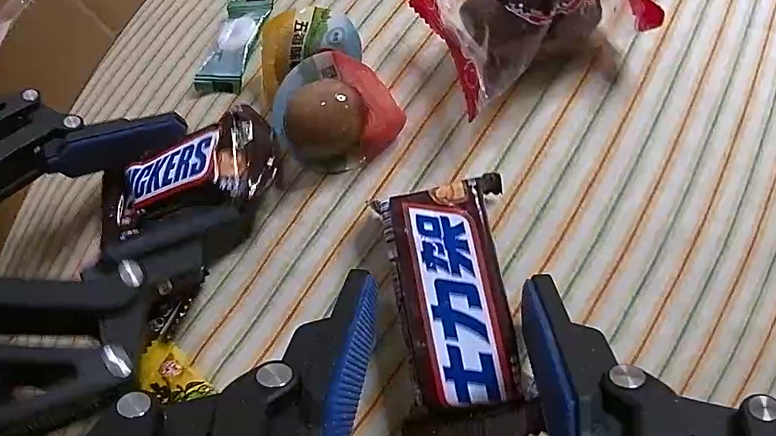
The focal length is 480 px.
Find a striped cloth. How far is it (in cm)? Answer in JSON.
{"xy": [759, 189], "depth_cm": 13.0}
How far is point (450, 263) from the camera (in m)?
0.118
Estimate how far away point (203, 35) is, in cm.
19.4
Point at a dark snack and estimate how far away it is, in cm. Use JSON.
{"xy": [447, 272], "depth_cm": 11.7}
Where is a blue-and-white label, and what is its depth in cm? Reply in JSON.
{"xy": [468, 370], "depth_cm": 10.7}
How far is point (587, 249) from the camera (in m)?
0.134
